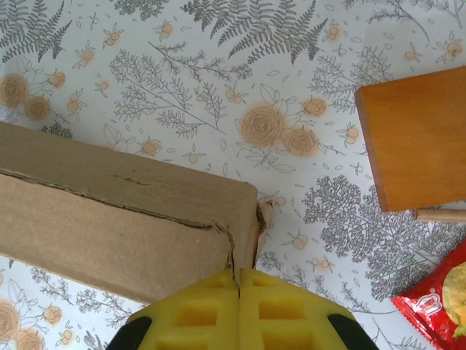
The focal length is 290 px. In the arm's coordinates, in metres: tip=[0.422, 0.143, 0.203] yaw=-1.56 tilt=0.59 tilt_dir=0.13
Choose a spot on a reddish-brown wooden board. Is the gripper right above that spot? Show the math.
Reddish-brown wooden board: at (415, 142)
Going straight down, the gripper lands at: (253, 239)
Gap right in the picture ≈ 0.151 m
Gap up in the picture ≈ 0.084 m
Picture right, in the arm's axes = (cos(yaw), sin(yaw)) = (cos(-1.56), sin(-1.56)) = (0.011, -1.000)
Picture up, in the arm's axes = (-sin(yaw), cos(yaw)) = (1.000, 0.011)
Move = gap right × picture right + gap up × picture up = 0.151 × (0.011, -1.000) + 0.084 × (1.000, 0.011) = (0.086, -0.150) m
New position = tip + move = (0.422, 0.143) + (0.086, -0.150) = (0.508, -0.007) m
Distance to move = √(0.086² + (-0.150)²) = 0.173 m
Lined up (within 0.02 m)? 0.173 ≥ 0.02, so no
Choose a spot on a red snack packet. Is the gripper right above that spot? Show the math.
Red snack packet: at (440, 307)
Going straight down, the gripper lands at: (253, 239)
Gap right in the picture ≈ 0.159 m
Gap up in the picture ≈ -0.059 m
Picture right, in the arm's axes = (cos(yaw), sin(yaw)) = (cos(-1.56), sin(-1.56)) = (0.011, -1.000)
Picture up, in the arm's axes = (-sin(yaw), cos(yaw)) = (1.000, 0.011)
Move = gap right × picture right + gap up × picture up = 0.159 × (0.011, -1.000) + (-0.059) × (1.000, 0.011) = (-0.057, -0.160) m
New position = tip + move = (0.422, 0.143) + (-0.057, -0.160) = (0.365, -0.017) m
Distance to move = √((-0.057)² + (-0.160)²) = 0.170 m
Lined up (within 0.02 m)? 0.170 ≥ 0.02, so no
